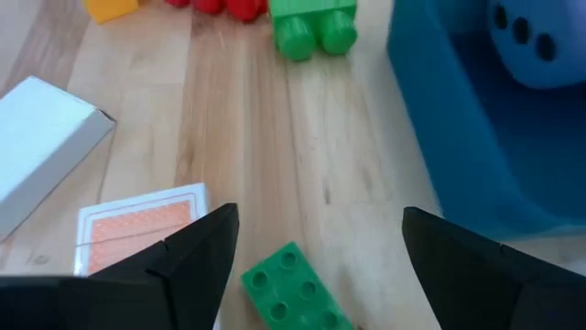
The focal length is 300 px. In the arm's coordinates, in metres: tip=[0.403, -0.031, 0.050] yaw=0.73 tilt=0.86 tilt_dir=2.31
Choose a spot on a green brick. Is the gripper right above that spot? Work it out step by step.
Green brick: at (295, 292)
Where the gripper would land: (314, 256)
Gap right in the image ~ -0.010 m
Gap up in the image ~ -0.020 m
Image right, in the arm's axes = (cos(yaw), sin(yaw)) = (cos(0.73), sin(0.73)) = (0.745, 0.667)
Image up, in the arm's axes = (-sin(yaw), cos(yaw)) = (-0.667, 0.745)
Move = gap right * image right + gap up * image up = -0.010 * (0.745, 0.667) + (-0.020) * (-0.667, 0.745) = (0.006, -0.022) m
New position = tip + move = (0.403, -0.031) + (0.006, -0.022) = (0.409, -0.053) m
Distance to move = sqrt(0.006**2 + (-0.022)**2) = 0.023 m
Lined up (within 0.02 m)? 0.023 >= 0.02, so no
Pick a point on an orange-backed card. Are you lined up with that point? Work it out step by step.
Orange-backed card: at (138, 228)
Where the gripper would land: (314, 256)
Gap right in the image ~ -0.091 m
Gap up in the image ~ 0.009 m
Image right, in the arm's axes = (cos(yaw), sin(yaw)) = (cos(0.73), sin(0.73)) = (0.745, 0.667)
Image up, in the arm's axes = (-sin(yaw), cos(yaw)) = (-0.667, 0.745)
Move = gap right * image right + gap up * image up = -0.091 * (0.745, 0.667) + 0.009 * (-0.667, 0.745) = (-0.074, -0.054) m
New position = tip + move = (0.403, -0.031) + (-0.074, -0.054) = (0.329, -0.085) m
Distance to move = sqrt((-0.074)**2 + (-0.054)**2) = 0.092 m
Lined up (within 0.02 m)? 0.092 >= 0.02, so no
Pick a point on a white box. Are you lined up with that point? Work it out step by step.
White box: at (41, 157)
Where the gripper would land: (314, 256)
Gap right in the image ~ -0.156 m
Gap up in the image ~ 0.050 m
Image right, in the arm's axes = (cos(yaw), sin(yaw)) = (cos(0.73), sin(0.73)) = (0.745, 0.667)
Image up, in the arm's axes = (-sin(yaw), cos(yaw)) = (-0.667, 0.745)
Move = gap right * image right + gap up * image up = -0.156 * (0.745, 0.667) + 0.050 * (-0.667, 0.745) = (-0.150, -0.067) m
New position = tip + move = (0.403, -0.031) + (-0.150, -0.067) = (0.253, -0.098) m
Distance to move = sqrt((-0.150)**2 + (-0.067)**2) = 0.164 m
Lined up (within 0.02 m)? 0.164 >= 0.02, so no
